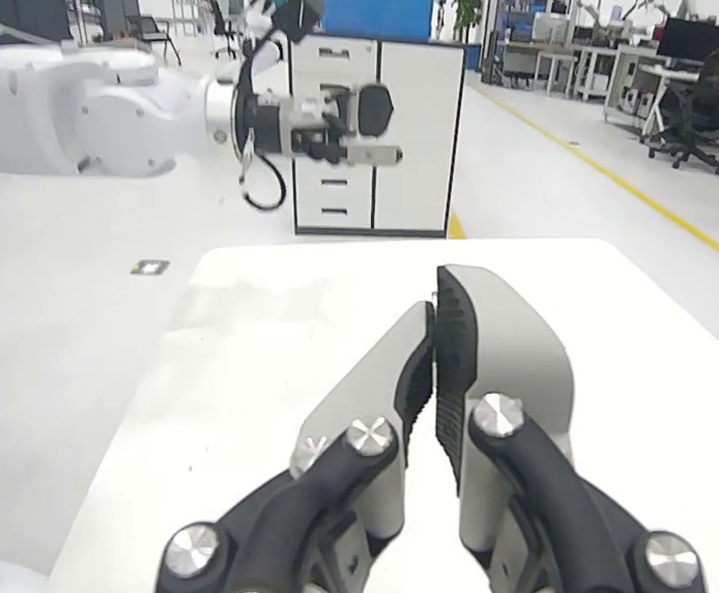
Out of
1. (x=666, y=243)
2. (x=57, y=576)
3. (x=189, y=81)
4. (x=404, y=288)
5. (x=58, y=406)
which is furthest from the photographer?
(x=666, y=243)

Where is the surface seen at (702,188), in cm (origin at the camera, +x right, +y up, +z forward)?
(242.9, 77.3, 325.6)

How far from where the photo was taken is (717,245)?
2.41 m

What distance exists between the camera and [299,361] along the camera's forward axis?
0.49 meters

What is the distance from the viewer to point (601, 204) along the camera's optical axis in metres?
2.90

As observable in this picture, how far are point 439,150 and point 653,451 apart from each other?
186.6cm

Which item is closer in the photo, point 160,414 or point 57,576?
point 57,576

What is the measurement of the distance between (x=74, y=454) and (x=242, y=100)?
45.51 inches

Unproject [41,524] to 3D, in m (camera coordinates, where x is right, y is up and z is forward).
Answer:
(-0.685, -0.490, 1.093)

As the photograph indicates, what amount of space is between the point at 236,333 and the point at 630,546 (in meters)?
0.50

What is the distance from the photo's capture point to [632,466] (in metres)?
0.36

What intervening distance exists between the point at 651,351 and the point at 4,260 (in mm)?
2501

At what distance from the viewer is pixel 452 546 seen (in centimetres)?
31.1

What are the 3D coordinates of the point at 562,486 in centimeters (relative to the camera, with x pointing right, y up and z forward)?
(3.0, -2.8, 7.0)

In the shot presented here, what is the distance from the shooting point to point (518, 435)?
7.7 cm

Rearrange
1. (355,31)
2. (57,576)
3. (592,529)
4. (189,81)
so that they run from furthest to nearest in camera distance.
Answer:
(355,31)
(189,81)
(57,576)
(592,529)

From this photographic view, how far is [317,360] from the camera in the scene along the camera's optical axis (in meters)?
0.49

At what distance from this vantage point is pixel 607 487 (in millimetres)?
346

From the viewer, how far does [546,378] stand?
9.2 cm

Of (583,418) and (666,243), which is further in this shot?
(666,243)

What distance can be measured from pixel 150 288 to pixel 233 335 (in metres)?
1.58

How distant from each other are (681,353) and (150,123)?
0.56 m

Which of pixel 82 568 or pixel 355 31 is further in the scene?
pixel 355 31
